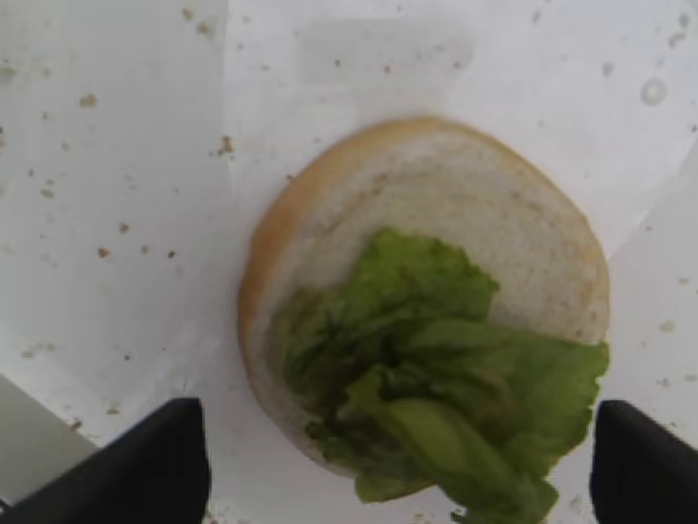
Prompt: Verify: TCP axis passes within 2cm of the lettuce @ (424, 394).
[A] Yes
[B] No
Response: [A] Yes

